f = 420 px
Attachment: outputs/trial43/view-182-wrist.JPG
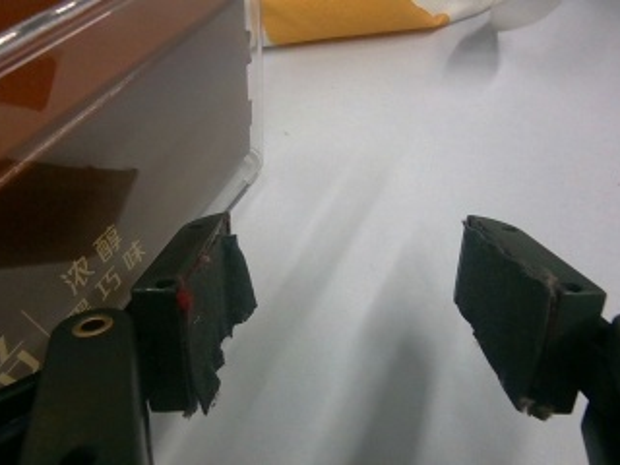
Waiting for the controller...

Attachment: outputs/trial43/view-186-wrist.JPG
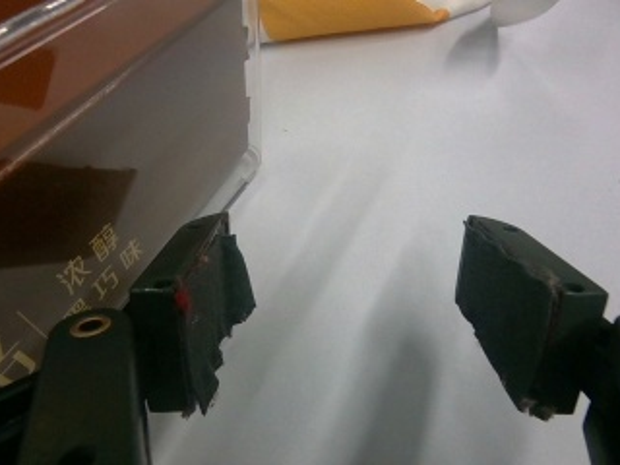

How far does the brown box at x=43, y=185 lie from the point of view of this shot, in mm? about 71 mm
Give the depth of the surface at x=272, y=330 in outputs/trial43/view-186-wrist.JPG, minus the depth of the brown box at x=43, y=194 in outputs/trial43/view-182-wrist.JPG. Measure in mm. 45 mm
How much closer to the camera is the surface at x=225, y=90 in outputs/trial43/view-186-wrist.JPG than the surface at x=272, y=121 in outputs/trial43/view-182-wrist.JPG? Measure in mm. 54 mm
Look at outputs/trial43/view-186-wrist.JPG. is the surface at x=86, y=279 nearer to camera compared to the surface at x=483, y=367 yes
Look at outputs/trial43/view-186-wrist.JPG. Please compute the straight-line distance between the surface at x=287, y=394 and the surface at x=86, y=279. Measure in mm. about 55 mm
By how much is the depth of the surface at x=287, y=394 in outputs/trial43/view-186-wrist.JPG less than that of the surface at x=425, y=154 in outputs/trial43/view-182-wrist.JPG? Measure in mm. 56 mm
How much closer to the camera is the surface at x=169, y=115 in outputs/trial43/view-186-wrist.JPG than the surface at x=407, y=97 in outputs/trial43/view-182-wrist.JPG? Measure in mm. 87 mm
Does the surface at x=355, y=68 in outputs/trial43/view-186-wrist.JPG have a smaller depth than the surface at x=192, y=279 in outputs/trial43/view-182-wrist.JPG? no
